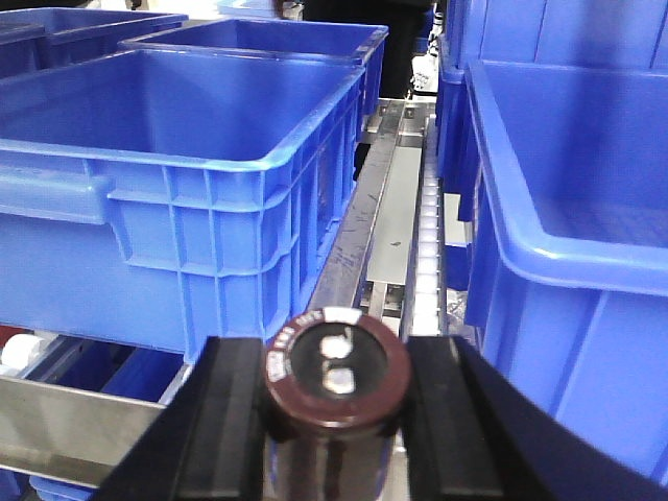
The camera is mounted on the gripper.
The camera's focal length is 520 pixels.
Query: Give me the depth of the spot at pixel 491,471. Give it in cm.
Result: 7.9 centimetres.
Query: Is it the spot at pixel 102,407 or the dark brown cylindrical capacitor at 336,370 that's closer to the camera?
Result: The dark brown cylindrical capacitor at 336,370.
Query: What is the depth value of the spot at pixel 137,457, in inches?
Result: 3.0 inches.
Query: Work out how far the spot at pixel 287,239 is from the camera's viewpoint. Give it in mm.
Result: 367 millimetres.
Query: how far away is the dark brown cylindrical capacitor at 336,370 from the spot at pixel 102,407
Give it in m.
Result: 0.296 metres.
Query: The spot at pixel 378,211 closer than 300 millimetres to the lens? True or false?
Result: False.
